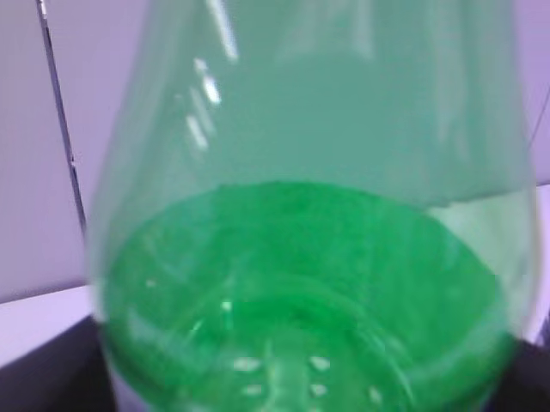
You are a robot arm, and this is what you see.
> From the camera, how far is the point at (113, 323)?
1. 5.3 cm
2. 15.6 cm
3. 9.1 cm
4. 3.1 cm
3
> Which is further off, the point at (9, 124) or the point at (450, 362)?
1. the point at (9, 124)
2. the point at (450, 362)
1
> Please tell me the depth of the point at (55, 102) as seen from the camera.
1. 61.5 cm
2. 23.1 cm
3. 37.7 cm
2
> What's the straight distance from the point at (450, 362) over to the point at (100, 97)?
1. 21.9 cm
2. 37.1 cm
1
